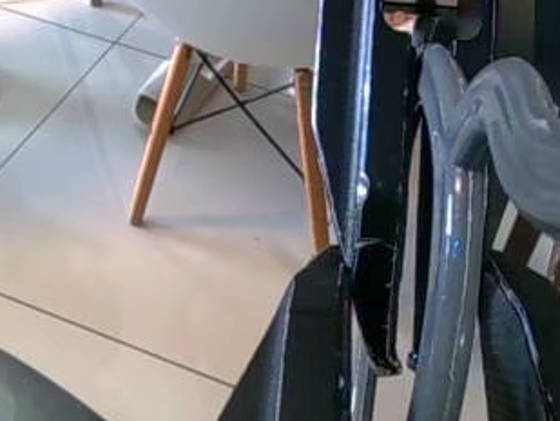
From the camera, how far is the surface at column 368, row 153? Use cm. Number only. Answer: 10.8
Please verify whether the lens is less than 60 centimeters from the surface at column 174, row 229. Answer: nope
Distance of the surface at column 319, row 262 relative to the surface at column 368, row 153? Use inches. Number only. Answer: 0.9
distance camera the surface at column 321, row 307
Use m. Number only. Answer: 0.087
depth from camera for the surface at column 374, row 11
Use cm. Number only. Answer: 11.5
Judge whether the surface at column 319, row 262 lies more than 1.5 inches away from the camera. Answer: yep
